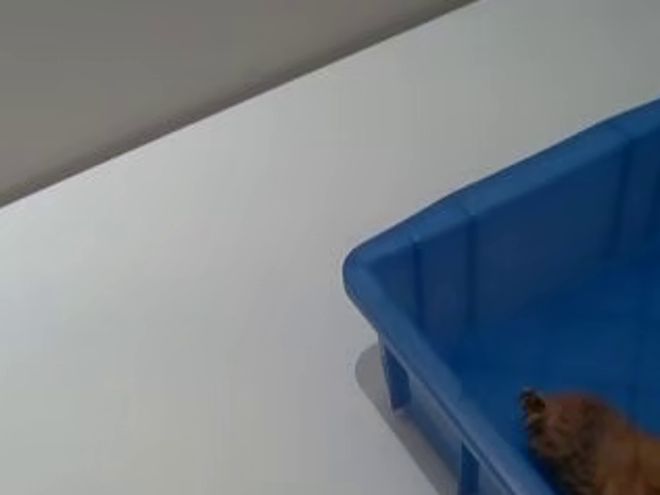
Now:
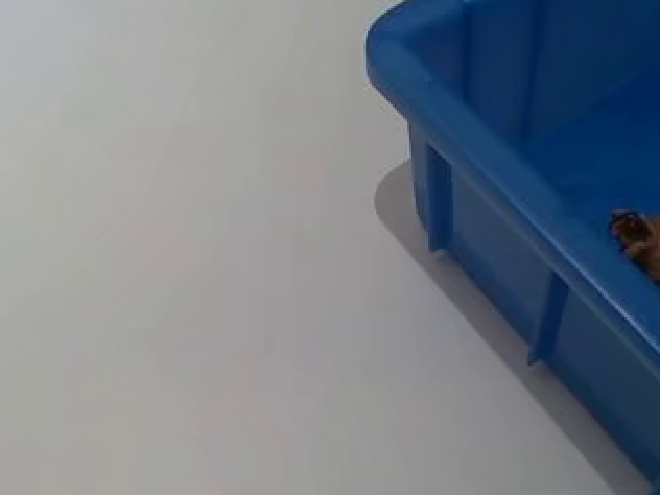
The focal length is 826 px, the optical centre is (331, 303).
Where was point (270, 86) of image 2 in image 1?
[283, 275]
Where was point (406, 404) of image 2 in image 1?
out of view
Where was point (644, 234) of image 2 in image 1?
[540, 407]
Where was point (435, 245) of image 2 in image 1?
[395, 406]
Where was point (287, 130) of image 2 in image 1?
[293, 310]
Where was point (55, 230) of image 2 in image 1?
[113, 377]
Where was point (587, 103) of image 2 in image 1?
[518, 303]
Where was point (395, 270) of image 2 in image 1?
[366, 423]
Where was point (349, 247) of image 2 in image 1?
[333, 403]
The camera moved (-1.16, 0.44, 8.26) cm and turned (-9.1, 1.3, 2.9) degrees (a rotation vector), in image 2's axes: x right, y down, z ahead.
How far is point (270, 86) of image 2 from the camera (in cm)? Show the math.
In image 1: (283, 275)
Lens distortion: small
With the camera's turn undone = (283, 275) rotated by (9.1, -1.3, -2.9) degrees = (258, 145)
Shift in y = 145 - 86 = 59 px
Pixels from centre = 145 - 303 = -158 px
Depth = (focal length · move down - pixels from centre · move ahead) / shift = (826 · 0.44 - (-158) · 8.26) / 59 = (363.44 - (-1305.08)) / 59 = 1668.52 / 59 = 28.3 cm
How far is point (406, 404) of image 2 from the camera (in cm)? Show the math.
In image 1: out of view, so can't triangulate
Depth ≈ 21.8 cm
